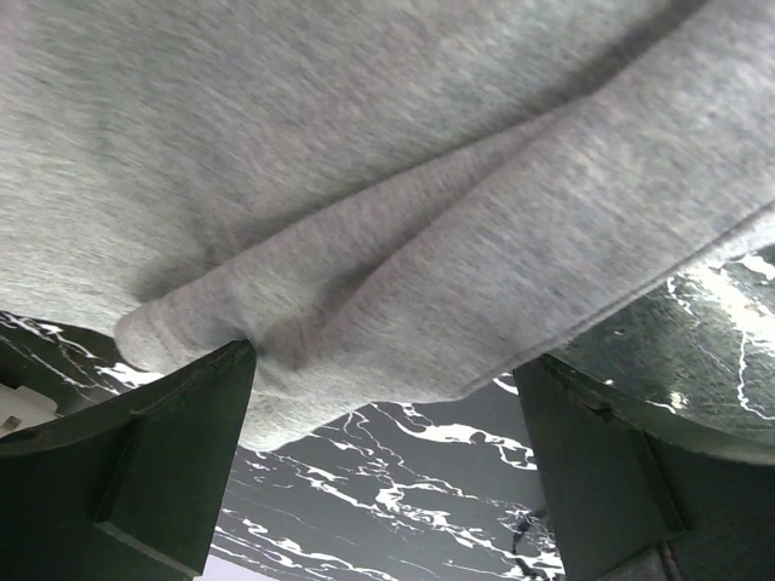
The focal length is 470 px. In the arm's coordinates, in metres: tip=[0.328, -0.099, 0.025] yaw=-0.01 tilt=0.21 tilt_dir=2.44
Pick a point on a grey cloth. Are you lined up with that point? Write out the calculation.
Grey cloth: at (402, 194)
Going straight down, the gripper lands at: (383, 356)
Gap right in the picture ≈ 0.003 m
Gap up in the picture ≈ 0.055 m
Picture right, in the arm's axes = (cos(yaw), sin(yaw)) = (cos(-0.01), sin(-0.01)) = (1.000, -0.010)
Picture up, in the arm's axes = (-sin(yaw), cos(yaw)) = (0.010, 1.000)
Move = gap right × picture right + gap up × picture up = 0.003 × (1.000, -0.010) + 0.055 × (0.010, 1.000) = (0.004, 0.055) m
New position = tip + move = (0.328, -0.099) + (0.004, 0.055) = (0.332, -0.044) m
Length of the move = √(0.004² + 0.055²) = 0.055 m
Lined up (within 0.02 m)? 0.055 ≥ 0.02, so no
